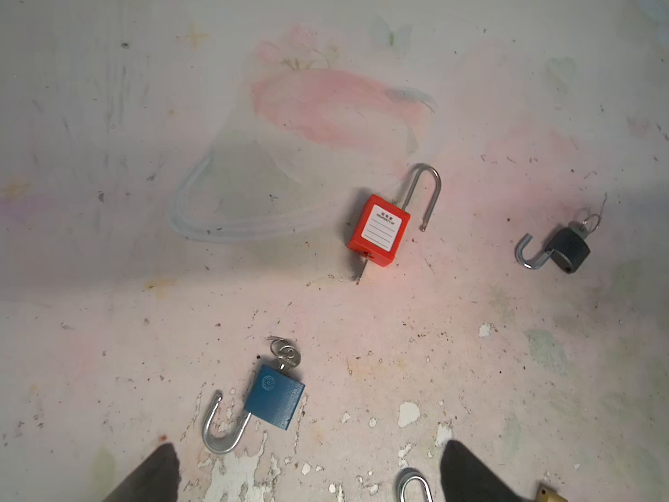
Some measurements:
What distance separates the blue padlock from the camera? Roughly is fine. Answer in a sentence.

It's 9 inches away.

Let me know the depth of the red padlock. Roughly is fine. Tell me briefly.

11 inches, roughly.

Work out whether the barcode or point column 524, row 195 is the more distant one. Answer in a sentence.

I can't find the barcode in this picture.

